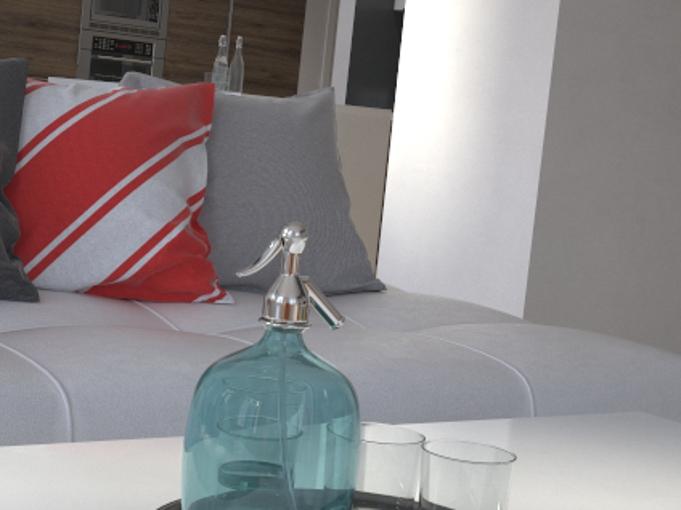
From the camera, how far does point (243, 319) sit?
8.18ft

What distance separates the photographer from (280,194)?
2.79m

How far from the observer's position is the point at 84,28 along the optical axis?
8.66 metres

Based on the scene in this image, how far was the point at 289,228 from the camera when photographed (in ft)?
3.39

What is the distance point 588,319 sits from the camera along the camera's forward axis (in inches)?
183

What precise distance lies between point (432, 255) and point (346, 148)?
57.1 inches

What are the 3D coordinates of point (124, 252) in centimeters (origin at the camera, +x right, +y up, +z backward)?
(-38, 0, -250)

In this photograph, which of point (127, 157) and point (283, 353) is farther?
point (127, 157)

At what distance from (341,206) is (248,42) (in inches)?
262

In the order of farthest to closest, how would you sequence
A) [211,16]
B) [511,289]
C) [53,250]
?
[211,16]
[511,289]
[53,250]

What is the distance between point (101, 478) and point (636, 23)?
365 centimetres

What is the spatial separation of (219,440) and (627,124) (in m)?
3.82

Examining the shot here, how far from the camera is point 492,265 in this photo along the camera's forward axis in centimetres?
460

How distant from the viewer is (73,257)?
2470mm

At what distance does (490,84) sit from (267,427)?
3.73 meters

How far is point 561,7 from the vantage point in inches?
173

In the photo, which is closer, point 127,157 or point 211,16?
point 127,157

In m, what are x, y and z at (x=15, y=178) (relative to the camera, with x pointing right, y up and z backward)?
(-0.57, 0.13, -2.48)

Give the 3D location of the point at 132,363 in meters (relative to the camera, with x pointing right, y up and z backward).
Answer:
(-0.29, -0.15, -1.96)

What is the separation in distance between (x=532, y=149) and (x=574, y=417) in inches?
108

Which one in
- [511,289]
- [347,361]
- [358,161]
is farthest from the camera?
[358,161]

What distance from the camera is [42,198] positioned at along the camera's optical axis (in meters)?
2.47
